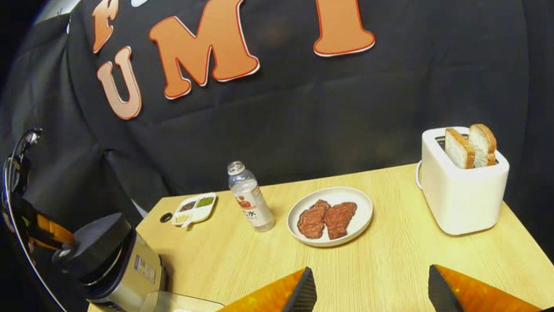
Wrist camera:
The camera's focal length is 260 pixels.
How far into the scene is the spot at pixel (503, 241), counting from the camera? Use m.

0.287 m.

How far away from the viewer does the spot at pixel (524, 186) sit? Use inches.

About 20.6 in from the camera.

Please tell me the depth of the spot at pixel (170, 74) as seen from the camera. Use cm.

The depth is 76.2 cm.

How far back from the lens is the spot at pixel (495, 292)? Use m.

I'd estimate 0.067 m.

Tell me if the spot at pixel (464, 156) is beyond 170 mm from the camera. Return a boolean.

true

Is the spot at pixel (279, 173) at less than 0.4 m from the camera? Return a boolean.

false

